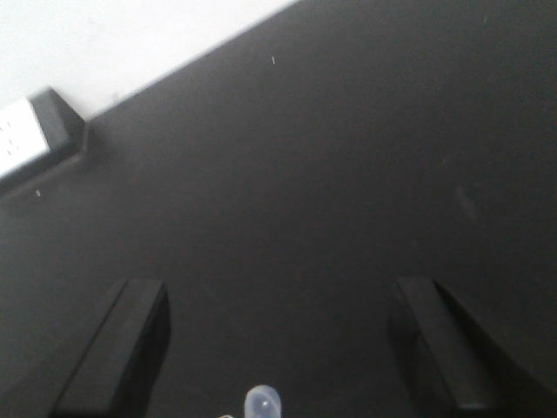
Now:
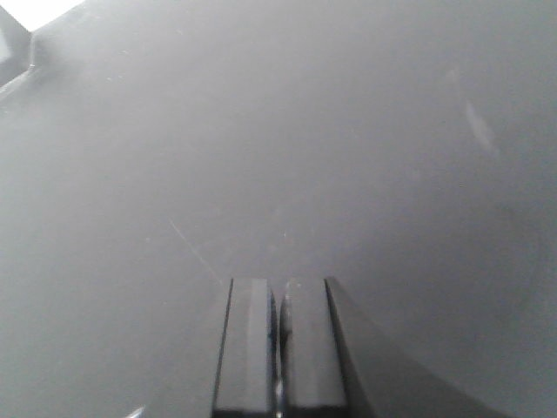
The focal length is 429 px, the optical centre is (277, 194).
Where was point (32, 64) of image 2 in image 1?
[85, 147]
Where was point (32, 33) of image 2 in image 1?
[86, 121]
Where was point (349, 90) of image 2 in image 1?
[358, 173]
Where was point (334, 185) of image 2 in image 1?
[345, 253]
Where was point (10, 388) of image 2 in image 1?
out of view
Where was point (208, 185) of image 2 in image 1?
[235, 253]
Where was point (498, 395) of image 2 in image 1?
out of view
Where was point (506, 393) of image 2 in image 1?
out of view
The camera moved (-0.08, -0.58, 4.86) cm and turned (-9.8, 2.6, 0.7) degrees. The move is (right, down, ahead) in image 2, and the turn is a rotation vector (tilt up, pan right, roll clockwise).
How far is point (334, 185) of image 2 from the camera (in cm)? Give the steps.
Match in image 1: (345, 253)
Lens distortion: small
Without the rotation = (345, 253) rotated by (9.8, -2.6, -0.7) degrees = (325, 178)
Shift in x = 325 - 334 = -9 px, too small to triangulate
Estimated depth: about 27.6 cm
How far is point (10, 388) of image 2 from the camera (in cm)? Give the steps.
Match in image 1: out of view, so can't triangulate
Estimated depth: about 27.4 cm
